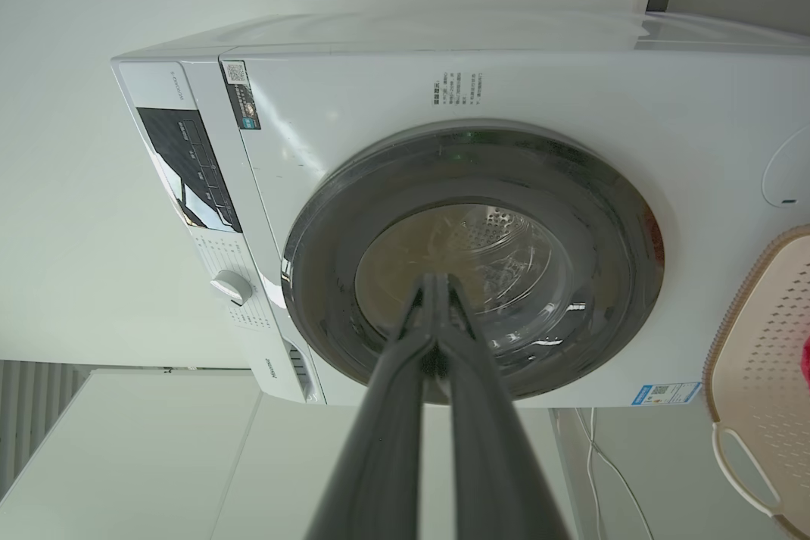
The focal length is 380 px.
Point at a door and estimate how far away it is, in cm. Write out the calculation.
Pixel: (615, 222)
Opposite edges: (287, 240), (661, 276)
Apparent size = √((661 − 287)² + (276 − 240)²) = 376 px
Physical size ≈ 45.6 cm
Depth = focal length × physical size ÷ apparent size = 380 × 45.6 ÷ 376 = 46.1 cm
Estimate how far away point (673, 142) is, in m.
0.398
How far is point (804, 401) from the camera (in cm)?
48.3
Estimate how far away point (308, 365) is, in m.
0.651
